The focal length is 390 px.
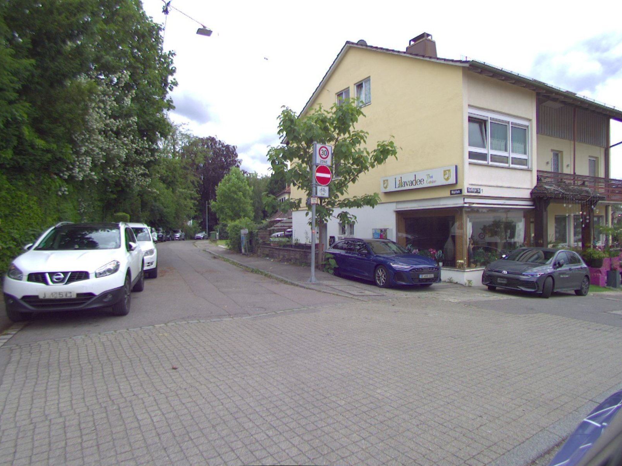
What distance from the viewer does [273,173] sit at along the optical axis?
47.1 feet

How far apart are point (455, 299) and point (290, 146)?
6.77m

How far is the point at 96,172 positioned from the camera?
1218 centimetres

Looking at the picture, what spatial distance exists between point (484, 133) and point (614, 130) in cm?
1360

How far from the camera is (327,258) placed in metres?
14.4

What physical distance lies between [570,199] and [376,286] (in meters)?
10.3

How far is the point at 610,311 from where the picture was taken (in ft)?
30.8

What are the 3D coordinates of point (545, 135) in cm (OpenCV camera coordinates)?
(1090, -438, 1874)

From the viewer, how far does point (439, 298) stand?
9.73 metres

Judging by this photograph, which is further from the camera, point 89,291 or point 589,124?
point 589,124

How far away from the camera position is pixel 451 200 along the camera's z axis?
13.7m

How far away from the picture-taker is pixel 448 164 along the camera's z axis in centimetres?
1342

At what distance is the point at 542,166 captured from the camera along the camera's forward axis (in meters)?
18.6

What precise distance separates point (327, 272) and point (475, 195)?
5.66 meters

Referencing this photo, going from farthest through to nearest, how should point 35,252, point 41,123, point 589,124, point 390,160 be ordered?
point 589,124, point 390,160, point 41,123, point 35,252

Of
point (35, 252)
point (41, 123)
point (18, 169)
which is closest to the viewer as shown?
point (35, 252)

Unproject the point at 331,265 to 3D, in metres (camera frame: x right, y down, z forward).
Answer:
(0.70, 1.11, 13.94)

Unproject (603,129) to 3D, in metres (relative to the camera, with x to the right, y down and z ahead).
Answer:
(15.78, -5.38, 21.90)

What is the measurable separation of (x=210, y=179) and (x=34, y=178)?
69583 millimetres

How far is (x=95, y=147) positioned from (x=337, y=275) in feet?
29.7

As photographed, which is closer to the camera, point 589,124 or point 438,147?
point 438,147

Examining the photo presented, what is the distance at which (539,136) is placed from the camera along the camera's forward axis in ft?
60.4
